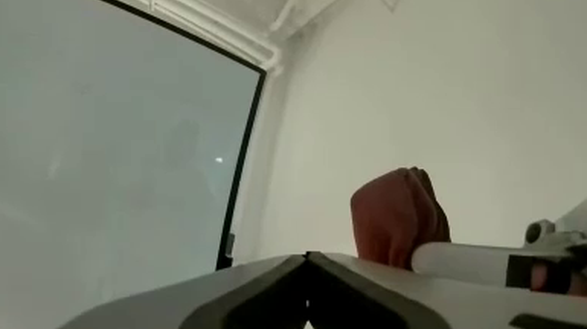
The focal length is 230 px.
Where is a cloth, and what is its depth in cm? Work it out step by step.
Location: (398, 217)
Edge pixels: (377, 178), (411, 257)
Size in pixels = √((411 − 377)² + (257 − 178)²) = 86 px
Physical size ≈ 5.6 cm
Distance = focal length × physical size / size in pixels = 230 × 5.6 / 86 = 15.0 cm
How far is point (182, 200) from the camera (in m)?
0.534
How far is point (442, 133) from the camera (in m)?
1.190
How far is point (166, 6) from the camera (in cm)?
177.3
